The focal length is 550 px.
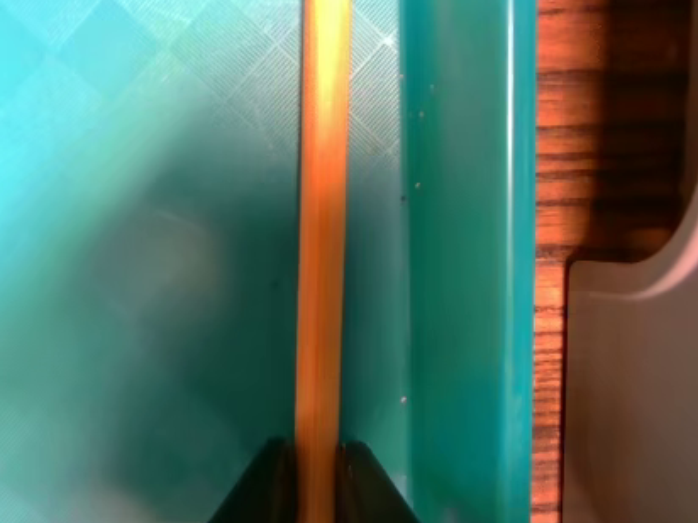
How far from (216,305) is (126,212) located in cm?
2.1

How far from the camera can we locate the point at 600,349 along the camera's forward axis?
3.66 inches

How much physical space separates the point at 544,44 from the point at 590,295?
43mm

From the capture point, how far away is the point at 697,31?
0.314 ft

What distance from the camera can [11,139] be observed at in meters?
0.09

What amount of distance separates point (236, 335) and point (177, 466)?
2.6cm

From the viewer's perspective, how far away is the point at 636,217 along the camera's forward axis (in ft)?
0.32

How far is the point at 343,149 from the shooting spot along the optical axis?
3.50 inches

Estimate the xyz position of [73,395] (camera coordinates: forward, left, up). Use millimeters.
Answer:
(91, 47, -23)

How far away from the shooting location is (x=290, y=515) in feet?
0.27

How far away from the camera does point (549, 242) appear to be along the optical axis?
0.10 metres

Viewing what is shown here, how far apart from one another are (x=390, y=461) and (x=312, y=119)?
0.06 metres

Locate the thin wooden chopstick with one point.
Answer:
(322,220)

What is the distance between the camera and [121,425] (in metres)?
0.09

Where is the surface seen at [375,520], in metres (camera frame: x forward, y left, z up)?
(0.064, -0.003, -0.030)
